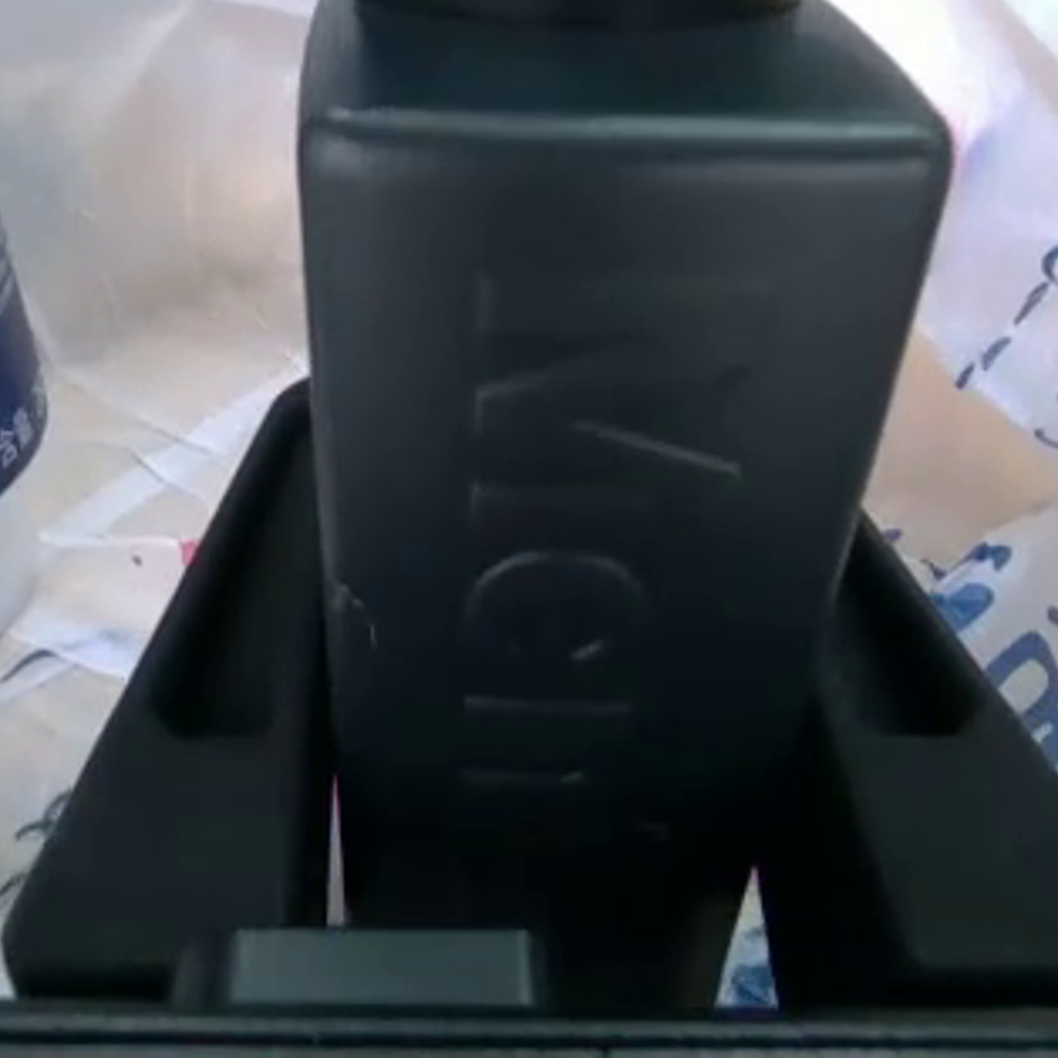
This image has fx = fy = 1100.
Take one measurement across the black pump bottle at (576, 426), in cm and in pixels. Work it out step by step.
Physical size ~ 3.3 cm
Edges: (318, 426), (881, 426)
Size in pixels = 881 - 318 = 563 px
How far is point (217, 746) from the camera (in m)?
0.077
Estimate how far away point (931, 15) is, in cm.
17.4
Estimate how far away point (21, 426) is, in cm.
14.7
